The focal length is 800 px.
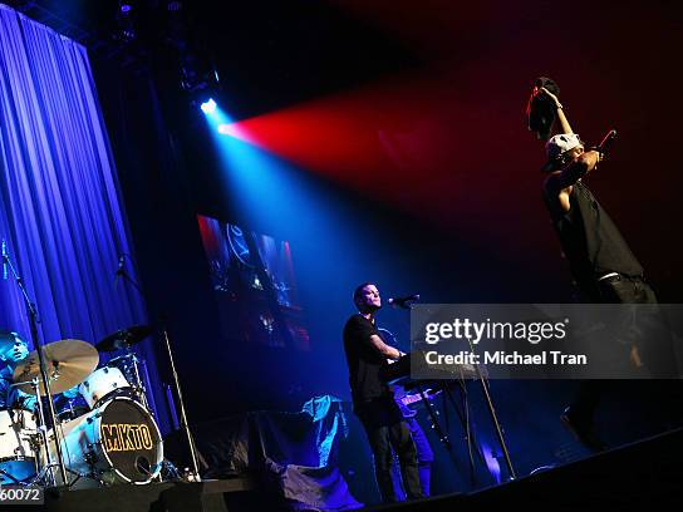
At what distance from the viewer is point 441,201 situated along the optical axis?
1009 centimetres

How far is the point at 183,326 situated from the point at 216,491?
4.33 metres

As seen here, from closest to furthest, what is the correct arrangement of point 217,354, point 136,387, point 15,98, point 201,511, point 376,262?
point 201,511 < point 136,387 < point 15,98 < point 217,354 < point 376,262

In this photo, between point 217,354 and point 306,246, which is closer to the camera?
point 217,354

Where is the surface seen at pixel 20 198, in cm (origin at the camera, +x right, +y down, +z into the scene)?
(-287, -51, 716)

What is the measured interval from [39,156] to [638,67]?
595 centimetres

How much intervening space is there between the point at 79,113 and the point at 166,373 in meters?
2.85

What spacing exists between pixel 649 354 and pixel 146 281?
606cm

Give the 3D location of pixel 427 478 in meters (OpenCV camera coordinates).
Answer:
(0.61, 1.57, 5.64)

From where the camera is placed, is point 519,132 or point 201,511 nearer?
point 201,511

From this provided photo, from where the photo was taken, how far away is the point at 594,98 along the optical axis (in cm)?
837

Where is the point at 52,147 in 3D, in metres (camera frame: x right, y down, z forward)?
(-2.83, -1.06, 7.84)

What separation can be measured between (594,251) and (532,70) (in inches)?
219

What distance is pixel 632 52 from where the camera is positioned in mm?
8039

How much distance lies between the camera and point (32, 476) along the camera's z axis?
5.45 m

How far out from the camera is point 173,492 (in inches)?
174

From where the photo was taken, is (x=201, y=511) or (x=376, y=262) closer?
(x=201, y=511)

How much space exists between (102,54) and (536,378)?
5.91m

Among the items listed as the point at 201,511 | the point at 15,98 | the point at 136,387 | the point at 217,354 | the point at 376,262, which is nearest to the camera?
the point at 201,511

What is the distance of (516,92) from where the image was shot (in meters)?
8.93

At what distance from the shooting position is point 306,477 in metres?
6.69

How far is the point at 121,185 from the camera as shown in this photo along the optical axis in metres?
8.83

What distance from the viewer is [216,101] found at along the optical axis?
32.8 ft
